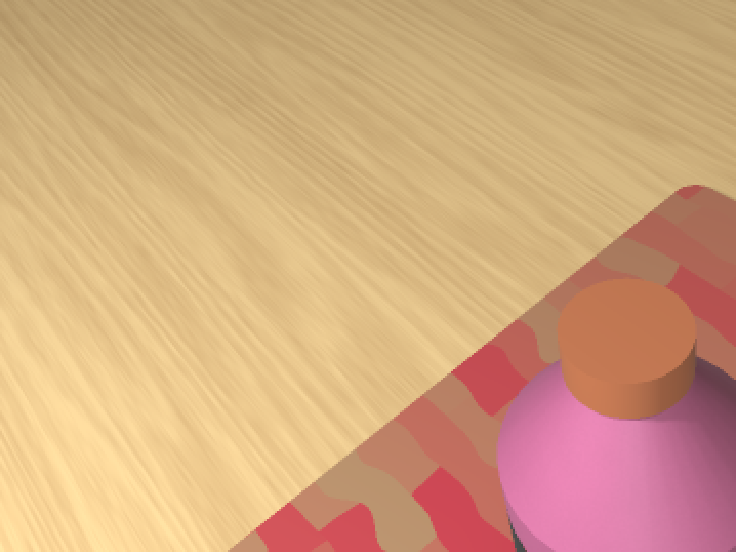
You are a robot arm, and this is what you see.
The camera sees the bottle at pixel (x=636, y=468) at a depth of 24 cm.
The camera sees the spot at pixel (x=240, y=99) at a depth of 60 cm.
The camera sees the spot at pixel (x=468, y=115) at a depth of 55 cm.
